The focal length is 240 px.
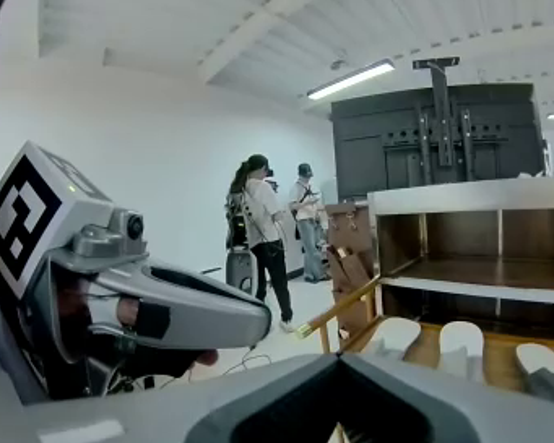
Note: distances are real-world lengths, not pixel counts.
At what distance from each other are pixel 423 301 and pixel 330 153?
134.13 inches

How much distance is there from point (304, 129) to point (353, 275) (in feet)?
10.987

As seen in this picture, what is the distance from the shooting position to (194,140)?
9.268 feet

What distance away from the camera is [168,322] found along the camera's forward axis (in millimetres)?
130

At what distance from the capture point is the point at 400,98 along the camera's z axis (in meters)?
1.158

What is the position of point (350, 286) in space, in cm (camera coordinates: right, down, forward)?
(28.4, 26.2, 92.8)

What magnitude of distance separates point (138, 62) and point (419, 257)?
3241mm

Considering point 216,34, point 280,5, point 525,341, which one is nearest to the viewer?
point 525,341

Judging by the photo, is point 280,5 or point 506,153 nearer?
point 506,153

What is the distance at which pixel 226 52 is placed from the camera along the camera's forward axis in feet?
7.644

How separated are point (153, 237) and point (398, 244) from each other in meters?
2.455

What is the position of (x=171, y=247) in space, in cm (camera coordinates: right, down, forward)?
(-114.9, 27.1, 267.6)

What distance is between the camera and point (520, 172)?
2.817 ft

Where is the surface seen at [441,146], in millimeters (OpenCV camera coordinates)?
(785, -384, 1003)

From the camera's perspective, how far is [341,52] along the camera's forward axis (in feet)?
8.194

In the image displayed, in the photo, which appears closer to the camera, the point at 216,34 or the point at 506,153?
the point at 506,153

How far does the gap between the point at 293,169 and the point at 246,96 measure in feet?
3.977

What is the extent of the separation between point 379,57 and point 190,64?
222.0 cm

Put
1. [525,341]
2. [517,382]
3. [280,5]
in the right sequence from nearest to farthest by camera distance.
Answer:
[517,382] < [525,341] < [280,5]

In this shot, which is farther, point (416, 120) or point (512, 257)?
point (416, 120)

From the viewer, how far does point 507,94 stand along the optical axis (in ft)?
2.854

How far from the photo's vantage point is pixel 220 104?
3.000 meters

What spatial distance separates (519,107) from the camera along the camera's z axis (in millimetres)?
840
